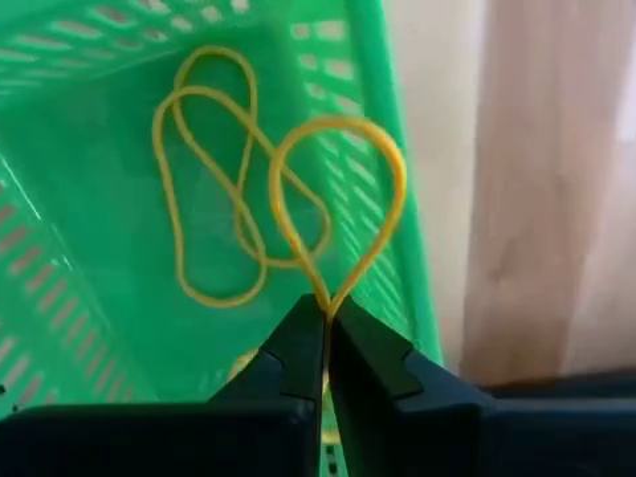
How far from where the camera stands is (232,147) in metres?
0.12

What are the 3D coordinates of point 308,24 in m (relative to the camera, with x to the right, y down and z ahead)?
(-0.002, -0.050, 0.100)

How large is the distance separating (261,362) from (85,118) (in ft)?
0.30

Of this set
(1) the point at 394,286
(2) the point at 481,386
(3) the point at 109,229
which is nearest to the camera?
(1) the point at 394,286

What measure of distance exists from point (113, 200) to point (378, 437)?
10.4 cm

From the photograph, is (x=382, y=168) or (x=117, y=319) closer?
(x=382, y=168)

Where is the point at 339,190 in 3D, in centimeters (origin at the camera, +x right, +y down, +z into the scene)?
(0.6, -1.4, 12.8)

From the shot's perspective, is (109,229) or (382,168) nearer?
(382,168)

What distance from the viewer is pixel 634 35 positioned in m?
0.13

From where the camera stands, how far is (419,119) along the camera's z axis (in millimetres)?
130

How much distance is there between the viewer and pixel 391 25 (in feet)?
0.38

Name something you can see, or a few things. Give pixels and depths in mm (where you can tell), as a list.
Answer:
- yellow band [339, 199]
- green basket [13, 239]: 120 mm

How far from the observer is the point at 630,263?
165 millimetres

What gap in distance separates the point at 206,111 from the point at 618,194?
13.7cm

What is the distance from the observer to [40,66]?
0.09 meters

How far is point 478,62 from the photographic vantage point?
0.12 m

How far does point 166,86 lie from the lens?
115 millimetres

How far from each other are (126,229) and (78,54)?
0.180 ft
